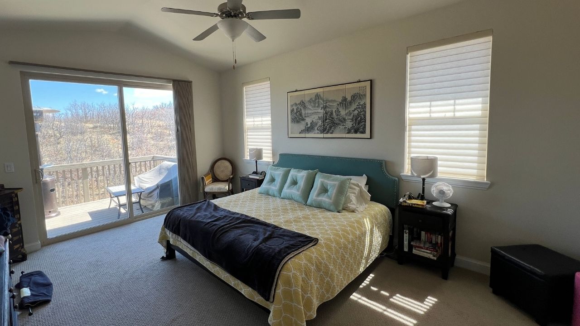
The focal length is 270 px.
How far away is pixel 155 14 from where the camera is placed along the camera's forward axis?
3715 millimetres

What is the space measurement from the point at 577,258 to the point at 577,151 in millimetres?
962

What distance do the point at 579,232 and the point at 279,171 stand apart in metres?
3.16

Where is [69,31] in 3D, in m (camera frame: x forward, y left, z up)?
(3.80, 3.11, 1.86)

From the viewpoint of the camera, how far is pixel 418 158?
286 cm

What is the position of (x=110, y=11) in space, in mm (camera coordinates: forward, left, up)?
(3531, 2358, 1990)

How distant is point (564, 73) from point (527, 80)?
238 millimetres

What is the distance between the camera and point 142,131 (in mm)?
4727

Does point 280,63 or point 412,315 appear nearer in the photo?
point 412,315

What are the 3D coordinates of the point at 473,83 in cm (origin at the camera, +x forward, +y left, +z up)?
(278, -190, 82)

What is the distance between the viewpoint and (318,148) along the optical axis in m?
4.20

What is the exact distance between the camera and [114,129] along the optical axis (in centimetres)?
438

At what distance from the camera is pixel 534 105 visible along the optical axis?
8.13 feet

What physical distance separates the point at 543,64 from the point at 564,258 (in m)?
1.68

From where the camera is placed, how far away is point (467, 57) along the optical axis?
279 centimetres

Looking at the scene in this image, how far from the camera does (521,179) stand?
2.59m

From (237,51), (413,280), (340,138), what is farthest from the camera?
(237,51)

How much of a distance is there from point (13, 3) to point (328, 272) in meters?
4.19

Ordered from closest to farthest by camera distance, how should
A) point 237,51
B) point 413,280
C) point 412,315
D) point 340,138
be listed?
1. point 412,315
2. point 413,280
3. point 340,138
4. point 237,51

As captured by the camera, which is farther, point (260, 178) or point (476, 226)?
point (260, 178)

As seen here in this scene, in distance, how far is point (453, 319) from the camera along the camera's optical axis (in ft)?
7.17

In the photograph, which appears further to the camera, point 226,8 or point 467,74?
point 467,74

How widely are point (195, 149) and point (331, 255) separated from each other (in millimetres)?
3934
